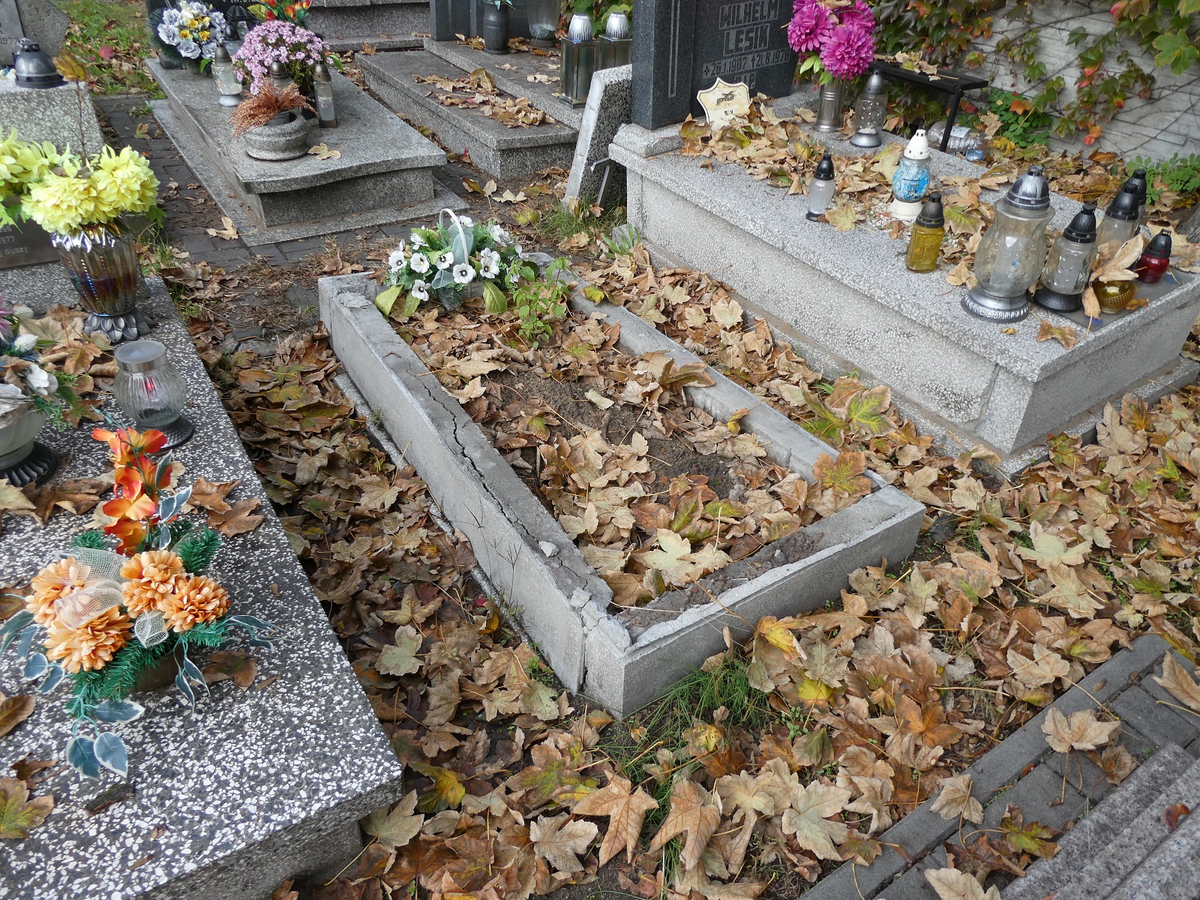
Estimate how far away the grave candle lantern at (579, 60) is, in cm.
399.4
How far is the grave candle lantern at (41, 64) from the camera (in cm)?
207.8
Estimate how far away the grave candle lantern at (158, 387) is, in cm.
164.0
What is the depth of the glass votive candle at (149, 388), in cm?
164.0
